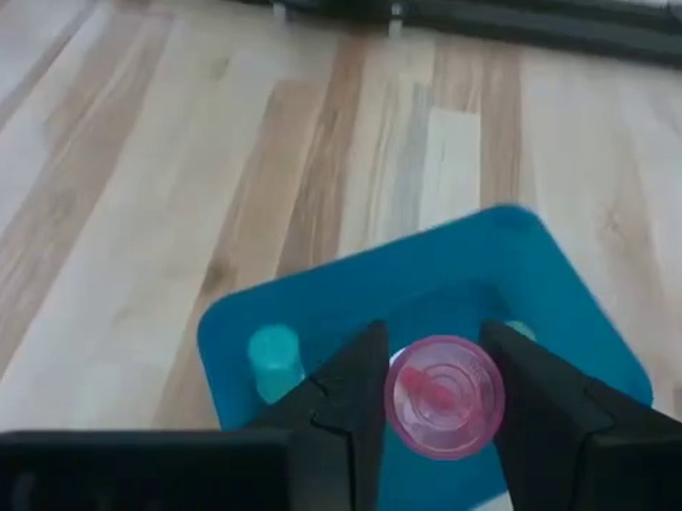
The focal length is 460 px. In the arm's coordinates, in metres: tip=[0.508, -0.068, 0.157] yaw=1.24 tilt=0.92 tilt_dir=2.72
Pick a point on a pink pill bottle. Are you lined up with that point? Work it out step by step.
Pink pill bottle: at (442, 395)
Going straight down, the gripper lands at: (374, 449)
Error right in the image ≈ -0.004 m
Error up in the image ≈ -0.019 m (measured in the arm's xy plane; from this camera angle, the point appears above the landing spot)
Image right, in the arm's axes = (cos(yaw), sin(yaw)) = (cos(1.24), sin(1.24)) = (0.325, 0.946)
Image up, in the arm's axes = (-sin(yaw), cos(yaw)) = (-0.946, 0.325)
Move = error right × image right + error up × image up = -0.004 × (0.325, 0.946) + (-0.019) × (-0.946, 0.325) = (0.017, -0.010) m
Goal = tip + move = (0.508, -0.068) + (0.017, -0.010) = (0.525, -0.078) m
Distance to move = √(0.017² + (-0.010)²) = 0.01972 m
Lined up (within 0.02 m)? 0.01972 < 0.02, so yes
